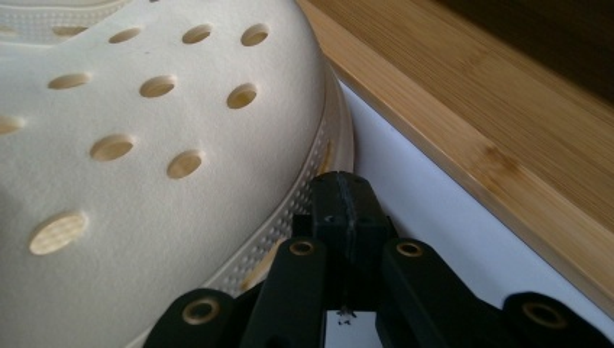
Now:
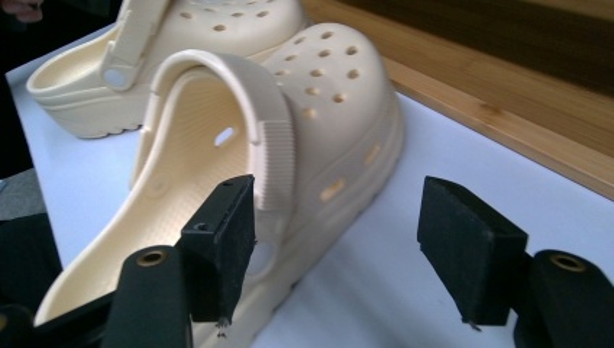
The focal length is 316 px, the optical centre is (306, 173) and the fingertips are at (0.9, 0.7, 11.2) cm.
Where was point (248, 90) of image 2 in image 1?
out of view
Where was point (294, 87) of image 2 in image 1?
[69, 136]
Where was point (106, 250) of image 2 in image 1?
out of view
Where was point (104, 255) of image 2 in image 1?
out of view
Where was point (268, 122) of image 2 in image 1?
out of view
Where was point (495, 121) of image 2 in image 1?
[506, 186]
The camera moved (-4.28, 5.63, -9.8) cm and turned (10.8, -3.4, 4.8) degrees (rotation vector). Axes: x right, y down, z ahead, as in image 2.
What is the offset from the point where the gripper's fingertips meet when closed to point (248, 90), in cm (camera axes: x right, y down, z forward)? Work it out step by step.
Match in image 1: out of view, so can't triangulate
Depth by eye ≈ 12.7 cm
Right of the camera = (x − centre x) × depth / focal length = (248 − 306) × 12.7 / 316 = -2.3 cm
Down from the camera = (y − centre y) × depth / focal length = (90 − 173) × 12.7 / 316 = -3.3 cm
From the fingertips = (right, down, depth) − fingertips = (-2.3, -3.3, 12.7) − (0.9, 0.7, 11.2) = (-3.2, -4.0, 1.5) cm
Is that point where the fingertips would close? no
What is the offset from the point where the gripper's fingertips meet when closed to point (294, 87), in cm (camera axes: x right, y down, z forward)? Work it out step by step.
Match in image 1: (69, 136)
Lens distortion: small
Without the rotation = (69, 136) rotated by (-10.8, 3.4, -4.8) degrees = (97, 214)
Parallax in x = 97 − 294 = -197 px
Pixels from centre = 97 − 306 = -209 px
Depth = (focal length × move right − pixels from centre × move ahead) / parallax = (316 × (-4.28) − (-209) × (-9.8)) / (-197) = (-1352.48 − 2048.2) / (-197) = -3400.68 / (-197) = 17.3 cm
Right of the camera = (x − centre x) × depth / focal length = (294 − 306) × 17.3 / 316 = -0.7 cm
Down from the camera = (y − centre y) × depth / focal length = (87 − 173) × 17.3 / 316 = -4.7 cm
From the fingertips = (right, down, depth) − fingertips = (-0.7, -4.7, 17.3) − (0.9, 0.7, 11.2) = (-1.6, -5.4, 6.1) cm
Is that point where the fingertips would close? no
